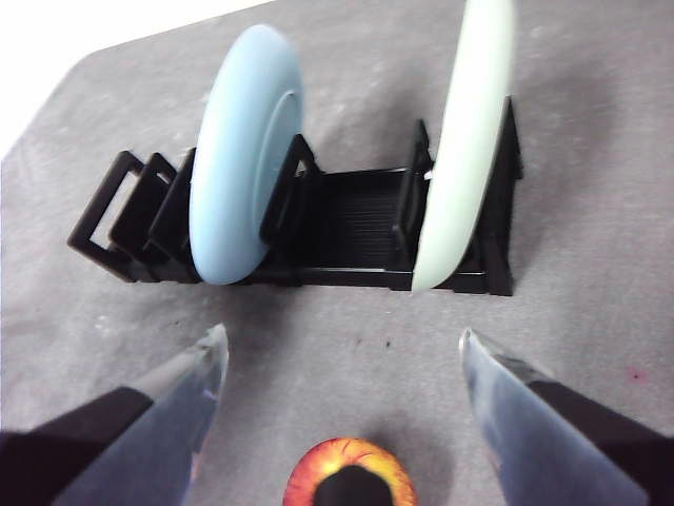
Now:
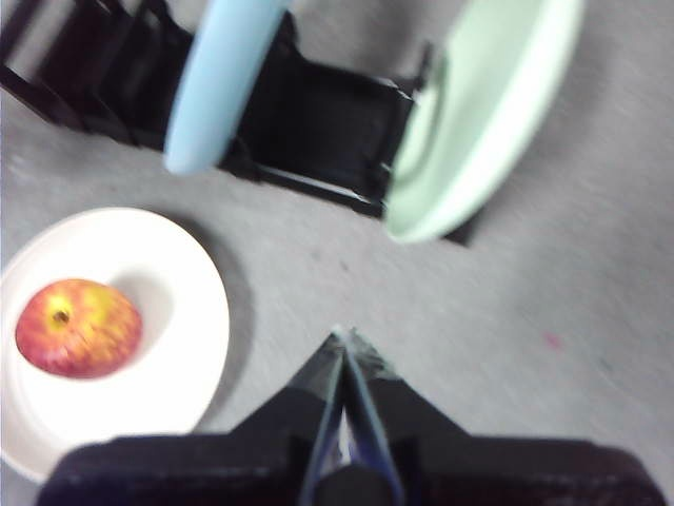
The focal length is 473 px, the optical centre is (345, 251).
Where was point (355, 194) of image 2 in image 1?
[383, 269]
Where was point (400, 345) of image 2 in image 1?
[462, 416]
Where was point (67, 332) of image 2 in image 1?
hidden
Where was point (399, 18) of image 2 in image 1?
[404, 122]
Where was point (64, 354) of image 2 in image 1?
hidden
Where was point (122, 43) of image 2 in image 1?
[170, 193]
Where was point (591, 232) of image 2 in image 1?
[647, 248]
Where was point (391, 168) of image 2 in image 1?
[416, 239]
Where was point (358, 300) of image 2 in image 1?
[408, 376]
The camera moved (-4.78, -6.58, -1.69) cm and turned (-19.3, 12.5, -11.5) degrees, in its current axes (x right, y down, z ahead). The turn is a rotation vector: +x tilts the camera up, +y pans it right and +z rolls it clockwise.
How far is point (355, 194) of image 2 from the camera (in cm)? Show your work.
In image 1: (383, 269)
Lens distortion: small
Without the rotation = (383, 269) rotated by (19.3, -12.5, 11.5) degrees = (291, 102)
Parallax in y = 102 − 194 = -92 px
Pixels from centre = 102 − 251 = -149 px
Depth = (focal length × move down − pixels from centre × move ahead) ÷ parallax = (473 × (-6.58) − (-149) × (-1.69)) ÷ (-92) = (-3112.34 − 251.81) ÷ (-92) = -3364.15 ÷ (-92) = 36.6 cm
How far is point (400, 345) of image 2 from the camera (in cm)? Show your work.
In image 1: (462, 416)
Lens distortion: small
Without the rotation = (462, 416) rotated by (19.3, -12.5, 11.5) degrees = (336, 257)
Parallax in y = 257 − 345 = -88 px
Pixels from centre = 257 − 251 = 6 px
Depth = (focal length × move down − pixels from centre × move ahead) ÷ parallax = (473 × (-6.58) − 6 × (-1.69)) ÷ (-88) = (-3112.34 − (-10.14)) ÷ (-88) = -3102.2 ÷ (-88) = 35.3 cm
